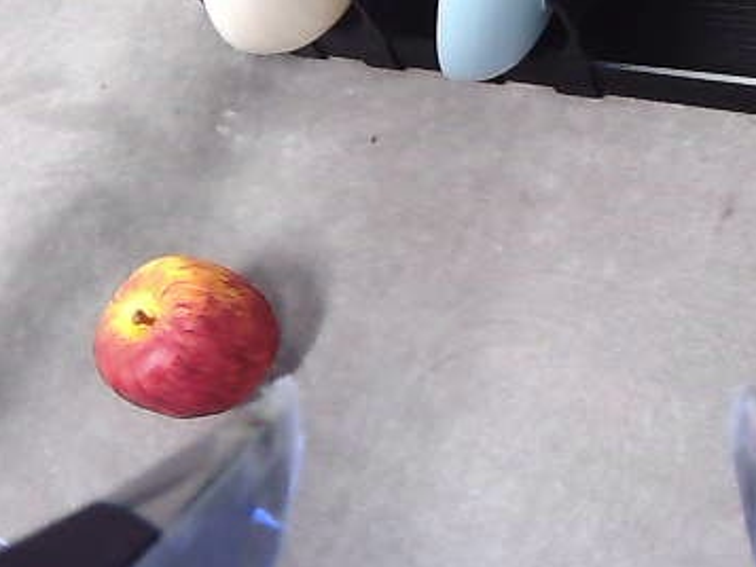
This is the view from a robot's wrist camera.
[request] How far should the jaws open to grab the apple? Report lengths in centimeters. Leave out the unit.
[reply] 7.5
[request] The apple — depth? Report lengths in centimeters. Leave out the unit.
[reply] 41.6
